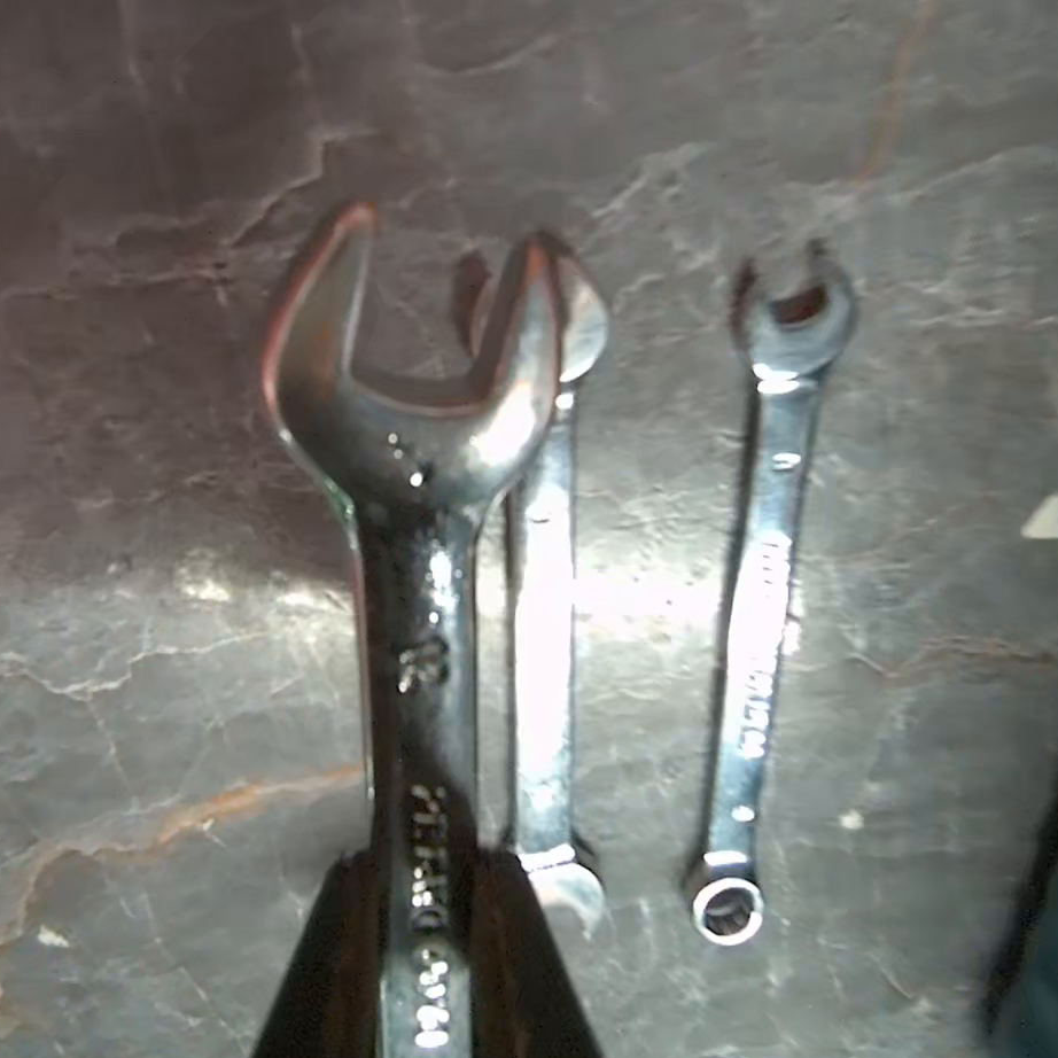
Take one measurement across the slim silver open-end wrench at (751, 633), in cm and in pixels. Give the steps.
True span ≈ 11.6 cm
Opposite edges: (708, 939), (800, 295)
Span in pixels = √((800 − 708)² + (939 − 295)²) = 651 px
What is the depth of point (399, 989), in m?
0.089
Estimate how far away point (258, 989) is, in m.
0.154
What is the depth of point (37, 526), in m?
0.120
